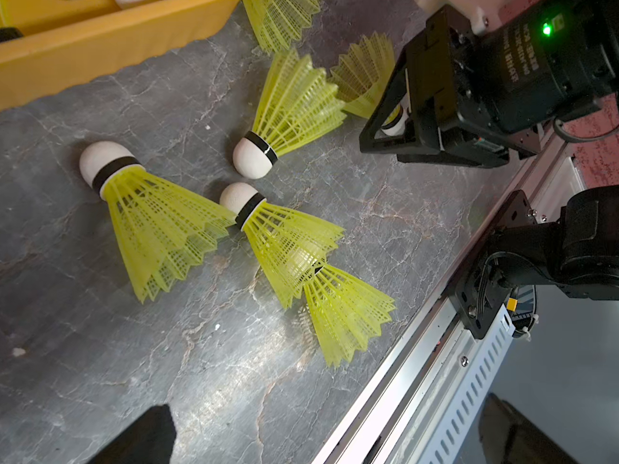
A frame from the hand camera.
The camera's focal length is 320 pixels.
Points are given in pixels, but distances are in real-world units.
The distance separating the spot at (386, 244) and the spot at (325, 2) is roughly 21.4 cm.
Relative to the camera, the spot at (191, 331) is deeper than the spot at (468, 59) by 2.7 cm.
The z-distance from the camera to the spot at (457, 282) is 33.0 cm.
Depth-wise, of the spot at (219, 73) and the spot at (386, 244), the nearer is the spot at (219, 73).
Seen from the camera, the spot at (557, 280) lies at a depth of 28.6 cm.
